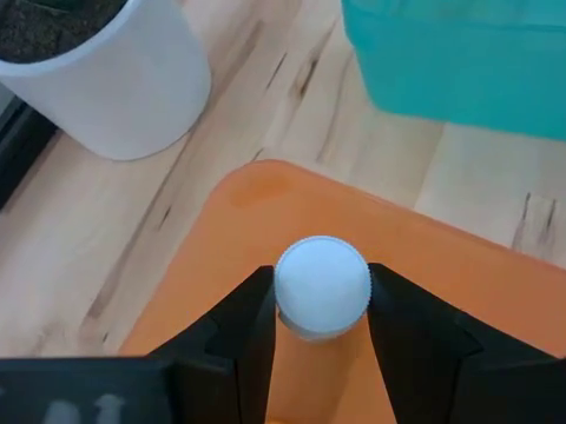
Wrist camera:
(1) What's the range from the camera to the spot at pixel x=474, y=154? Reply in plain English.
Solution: It's about 18.2 centimeters away.
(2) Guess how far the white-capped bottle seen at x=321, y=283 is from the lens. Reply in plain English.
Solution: Close to 10.0 centimeters.
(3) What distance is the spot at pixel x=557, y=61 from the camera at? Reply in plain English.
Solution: Close to 13.4 centimeters.
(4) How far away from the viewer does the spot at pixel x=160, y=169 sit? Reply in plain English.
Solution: That's 22.1 centimeters.
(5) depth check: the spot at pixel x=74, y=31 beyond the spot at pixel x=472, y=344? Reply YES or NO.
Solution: YES
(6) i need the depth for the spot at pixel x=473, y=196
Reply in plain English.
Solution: The depth is 17.5 centimeters.
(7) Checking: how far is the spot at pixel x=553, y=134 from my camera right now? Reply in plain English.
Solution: Roughly 17.3 centimeters.
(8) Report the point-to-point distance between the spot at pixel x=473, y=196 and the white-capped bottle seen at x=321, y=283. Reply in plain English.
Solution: Just about 11.1 centimeters.
